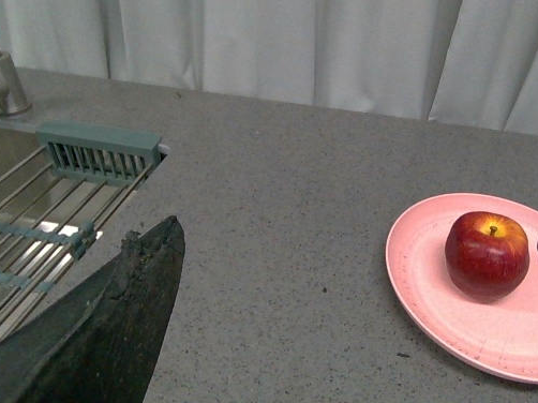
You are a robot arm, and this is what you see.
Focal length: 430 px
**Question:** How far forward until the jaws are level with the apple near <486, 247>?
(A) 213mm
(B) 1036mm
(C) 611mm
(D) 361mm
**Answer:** A

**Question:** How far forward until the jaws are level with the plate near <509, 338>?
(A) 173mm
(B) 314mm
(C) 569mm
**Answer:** A

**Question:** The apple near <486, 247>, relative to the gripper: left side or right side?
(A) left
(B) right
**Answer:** B

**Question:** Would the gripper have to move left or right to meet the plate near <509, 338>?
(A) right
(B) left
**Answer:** A

